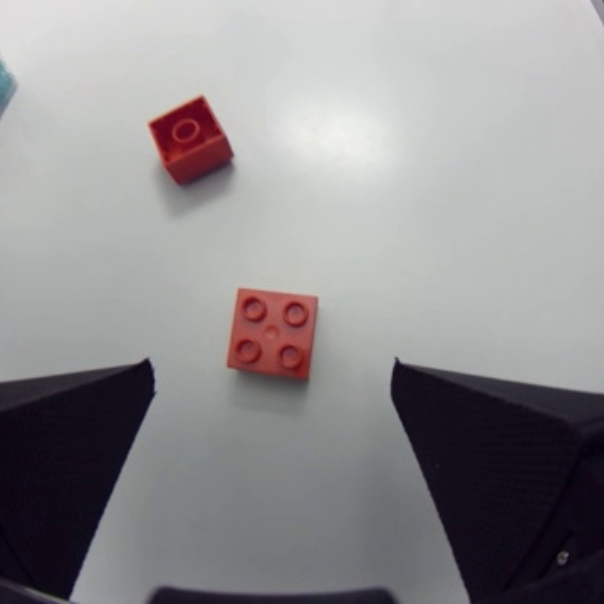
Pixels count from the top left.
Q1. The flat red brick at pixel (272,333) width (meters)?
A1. ~0.031 meters

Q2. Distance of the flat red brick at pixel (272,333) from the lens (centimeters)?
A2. ~14.3 centimeters

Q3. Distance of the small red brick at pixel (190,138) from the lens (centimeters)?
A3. ~16.8 centimeters

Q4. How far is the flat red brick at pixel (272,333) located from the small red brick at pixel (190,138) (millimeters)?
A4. ~97 millimeters

